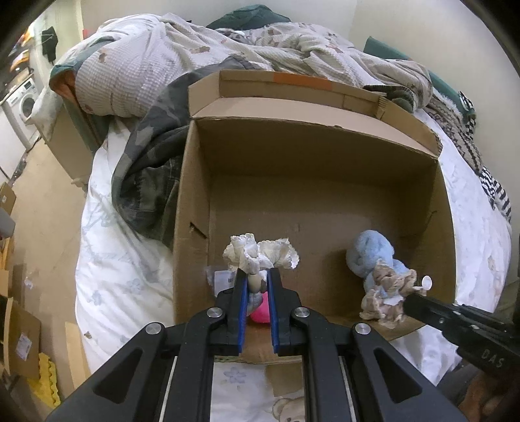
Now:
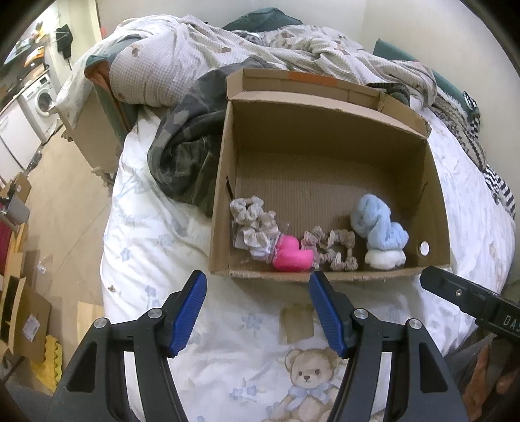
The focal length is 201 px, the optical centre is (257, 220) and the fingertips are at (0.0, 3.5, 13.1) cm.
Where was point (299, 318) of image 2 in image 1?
[285, 371]
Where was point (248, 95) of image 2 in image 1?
[221, 108]
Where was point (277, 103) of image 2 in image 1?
[255, 119]
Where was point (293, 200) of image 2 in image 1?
[279, 236]
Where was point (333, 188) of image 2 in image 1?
[327, 218]
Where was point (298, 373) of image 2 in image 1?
[287, 419]
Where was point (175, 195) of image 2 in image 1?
[142, 230]
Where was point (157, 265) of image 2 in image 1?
[129, 314]
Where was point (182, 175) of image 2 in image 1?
[146, 209]
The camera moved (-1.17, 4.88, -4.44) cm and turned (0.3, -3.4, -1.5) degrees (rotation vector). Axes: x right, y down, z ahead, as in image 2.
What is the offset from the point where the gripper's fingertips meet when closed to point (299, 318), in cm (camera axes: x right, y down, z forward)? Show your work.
In image 1: (285, 371)
Lens distortion: too large to triangulate
Depth ~ 20.8 cm
Right of the camera ~ 4.7 cm
Down from the camera ~ 11.3 cm
From the fingertips = (right, down, depth) - fingertips = (4.7, 11.3, 20.8) - (0.0, 3.5, 13.1) = (4.7, 7.8, 7.7) cm
Between the fingers? no
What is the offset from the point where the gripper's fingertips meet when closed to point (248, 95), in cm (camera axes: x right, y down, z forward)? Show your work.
In image 1: (221, 108)
Lens distortion: too large to triangulate
Depth ~ 23.3 cm
Right of the camera ~ -1.2 cm
Down from the camera ~ -17.0 cm
From the fingertips = (right, down, depth) - fingertips = (-1.2, -17.0, 23.3) - (0.0, 3.5, 13.1) = (-1.2, -20.5, 10.2) cm
Between the fingers? no
